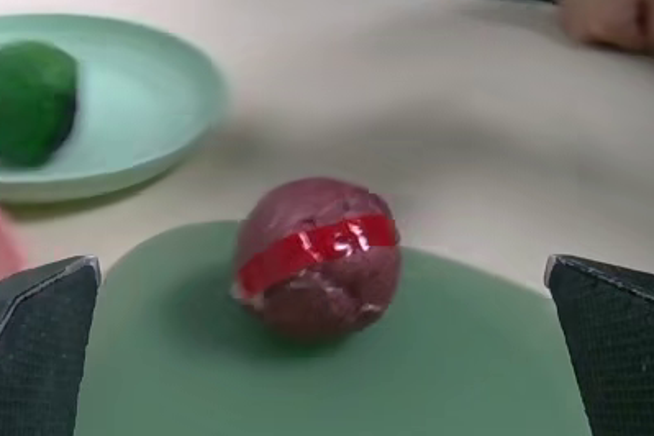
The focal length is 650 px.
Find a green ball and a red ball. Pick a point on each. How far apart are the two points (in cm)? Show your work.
Green ball: pixel (18, 89), depth ≈ 29.4 cm
Red ball: pixel (331, 297), depth ≈ 20.9 cm
Offset in the image plane ≈ 15.8 cm
Depth offset = 29.4 - 20.9 = 8.5 cm
Total distance = sqrt(offset in the image plane^2 + depth offset^2) = sqrt(15.8^2 + 8.5^2) = 17.9 cm
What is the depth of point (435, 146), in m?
0.37
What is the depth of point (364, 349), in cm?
23.5
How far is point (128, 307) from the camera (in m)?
0.24
